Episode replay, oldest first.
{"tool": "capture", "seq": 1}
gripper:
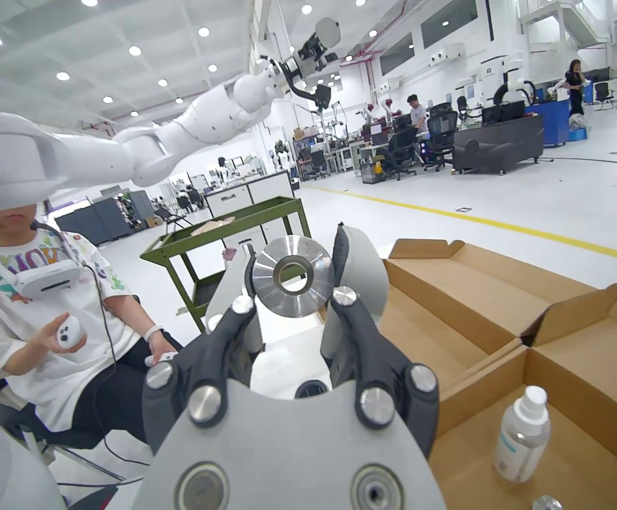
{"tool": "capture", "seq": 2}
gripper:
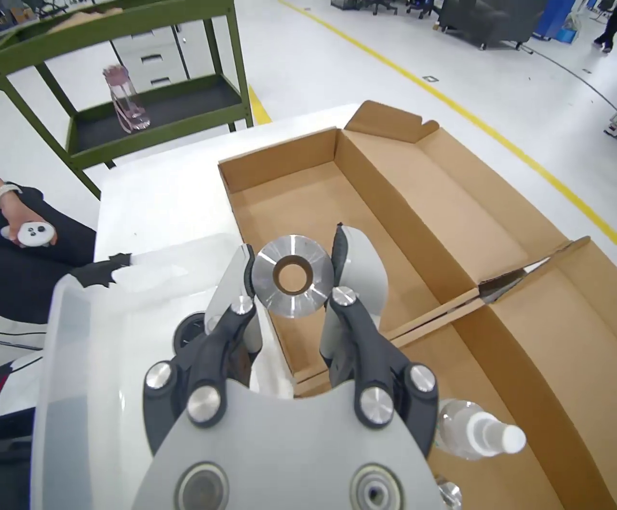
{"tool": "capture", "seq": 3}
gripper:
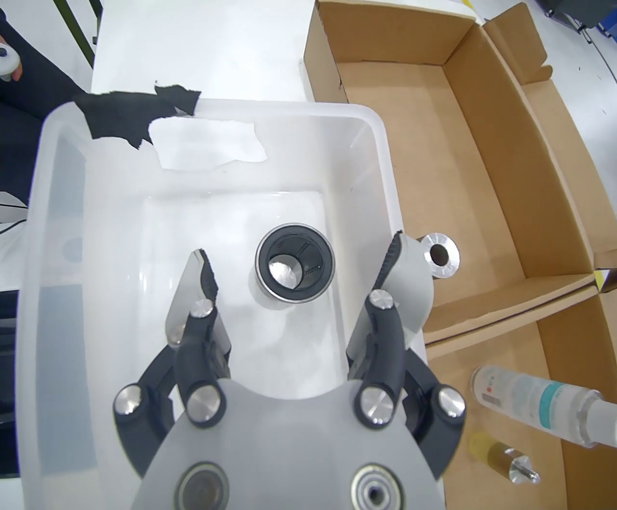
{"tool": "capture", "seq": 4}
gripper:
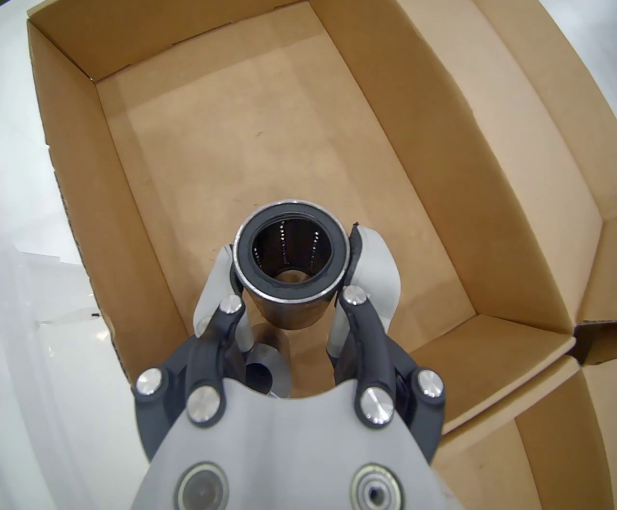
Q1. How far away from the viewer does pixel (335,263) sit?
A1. 0.10 m

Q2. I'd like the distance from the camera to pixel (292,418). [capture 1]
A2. 0.06 m

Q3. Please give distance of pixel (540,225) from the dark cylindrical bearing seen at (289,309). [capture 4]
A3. 0.14 m

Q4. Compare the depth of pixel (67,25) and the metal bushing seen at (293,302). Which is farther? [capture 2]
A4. pixel (67,25)

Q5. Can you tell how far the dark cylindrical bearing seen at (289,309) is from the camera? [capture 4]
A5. 0.10 m

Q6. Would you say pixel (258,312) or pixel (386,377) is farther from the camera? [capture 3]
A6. pixel (258,312)

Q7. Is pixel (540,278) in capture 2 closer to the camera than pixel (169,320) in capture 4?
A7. no

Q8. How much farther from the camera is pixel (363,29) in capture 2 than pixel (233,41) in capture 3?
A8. 2.41 m

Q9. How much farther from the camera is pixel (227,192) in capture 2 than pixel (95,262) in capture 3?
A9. 0.14 m

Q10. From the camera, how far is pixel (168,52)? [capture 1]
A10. 4.12 m

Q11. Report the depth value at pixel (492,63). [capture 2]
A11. 2.10 m

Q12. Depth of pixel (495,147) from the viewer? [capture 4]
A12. 0.11 m

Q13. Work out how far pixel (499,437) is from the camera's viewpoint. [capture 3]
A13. 0.21 m

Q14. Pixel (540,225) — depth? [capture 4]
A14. 0.11 m

